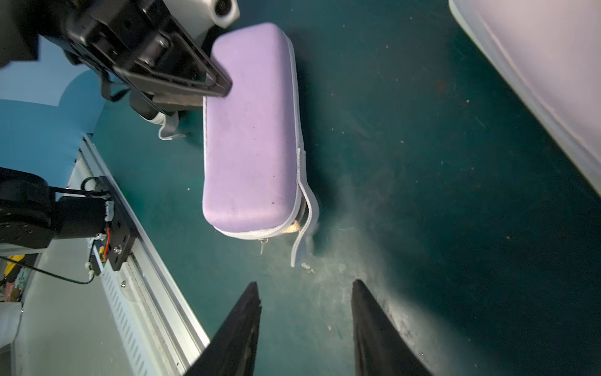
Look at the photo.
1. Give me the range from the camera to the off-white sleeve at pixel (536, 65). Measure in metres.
Roughly 0.103 m.
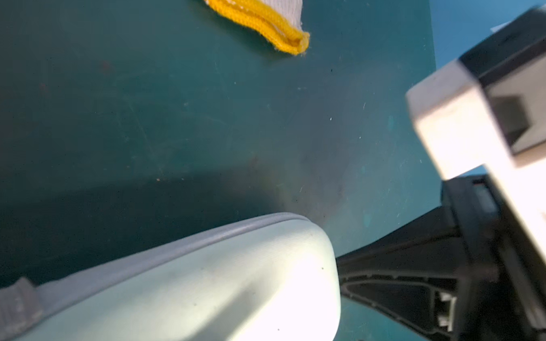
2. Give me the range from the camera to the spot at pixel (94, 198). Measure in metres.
Roughly 0.099 m.
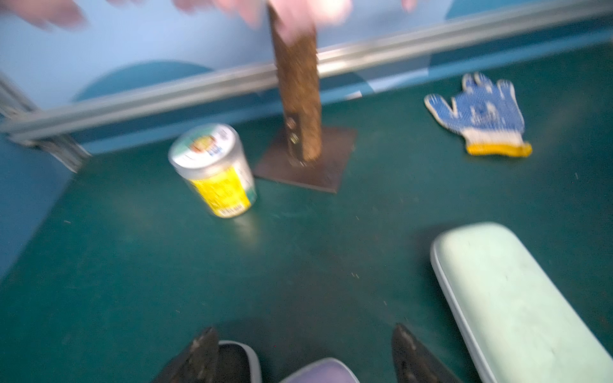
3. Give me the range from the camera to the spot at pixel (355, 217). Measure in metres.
Roughly 0.261 m.
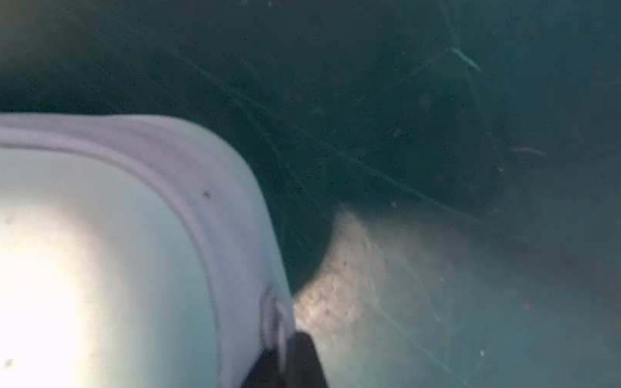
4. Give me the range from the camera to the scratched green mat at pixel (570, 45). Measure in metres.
Roughly 0.104 m.
